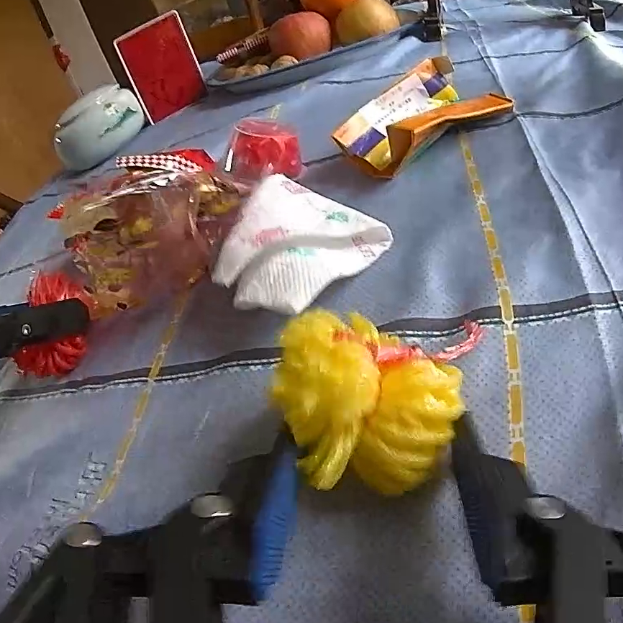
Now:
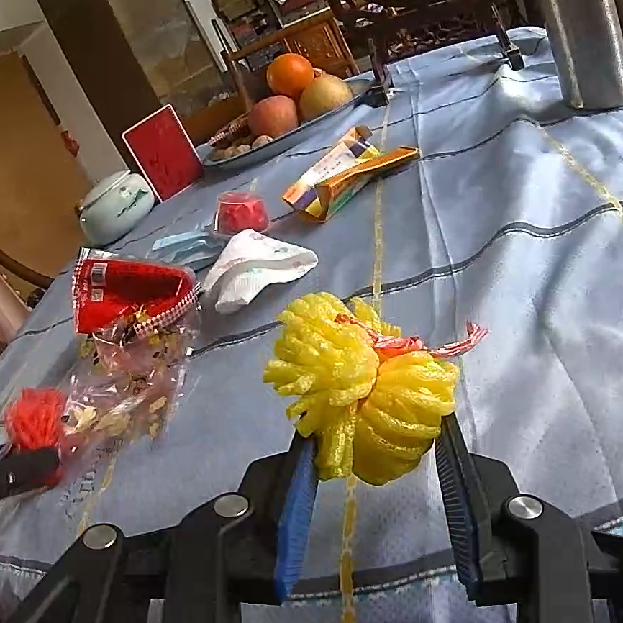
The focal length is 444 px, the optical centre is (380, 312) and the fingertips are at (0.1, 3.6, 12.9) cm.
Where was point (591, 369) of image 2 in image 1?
out of view
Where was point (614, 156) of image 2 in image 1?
out of view
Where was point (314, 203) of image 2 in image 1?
[377, 149]
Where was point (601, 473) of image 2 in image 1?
out of view
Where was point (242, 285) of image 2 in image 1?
[286, 276]
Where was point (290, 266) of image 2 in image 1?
[351, 245]
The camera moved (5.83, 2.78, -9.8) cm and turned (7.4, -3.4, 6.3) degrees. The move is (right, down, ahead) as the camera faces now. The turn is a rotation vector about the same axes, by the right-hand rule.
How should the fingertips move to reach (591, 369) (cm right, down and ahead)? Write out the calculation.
In image 1: out of view, so can't triangulate
Depth ≈ 15.6 cm
Right of the camera ≈ 8.1 cm
Down from the camera ≈ 2.2 cm
Offset = (right, down, depth) - fingertips = (8.1, 2.2, 15.6) - (0.1, 3.6, 12.9) = (8.0, -1.4, 2.7) cm
Is that point where the fingertips would close? no
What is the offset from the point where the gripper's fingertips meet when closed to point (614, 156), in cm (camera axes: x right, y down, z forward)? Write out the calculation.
In image 1: out of view, so can't triangulate
Depth ≈ 27.1 cm
Right of the camera ≈ 16.7 cm
Down from the camera ≈ -11.1 cm
Offset = (right, down, depth) - fingertips = (16.7, -11.1, 27.1) - (0.1, 3.6, 12.9) = (16.6, -14.7, 14.2) cm
Is that point where the fingertips would close? no
